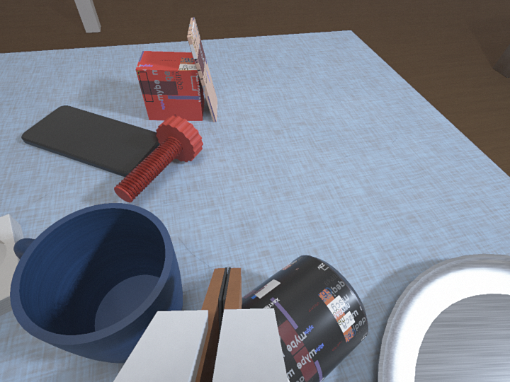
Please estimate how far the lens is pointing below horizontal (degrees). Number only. 51
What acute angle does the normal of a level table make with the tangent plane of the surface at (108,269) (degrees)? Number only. 7
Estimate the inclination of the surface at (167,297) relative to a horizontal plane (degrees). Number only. 89
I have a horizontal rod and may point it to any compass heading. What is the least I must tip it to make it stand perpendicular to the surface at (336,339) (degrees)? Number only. 47
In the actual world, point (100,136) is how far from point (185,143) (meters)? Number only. 0.110
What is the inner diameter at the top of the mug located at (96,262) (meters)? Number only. 0.069
